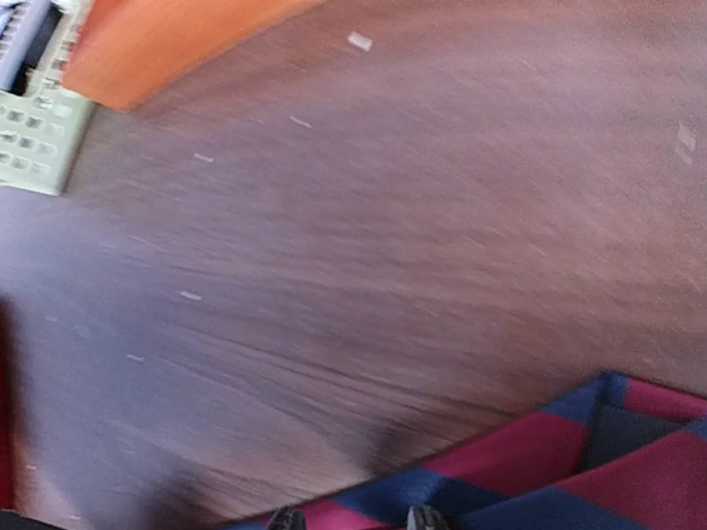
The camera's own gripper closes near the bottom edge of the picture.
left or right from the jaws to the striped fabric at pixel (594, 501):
right
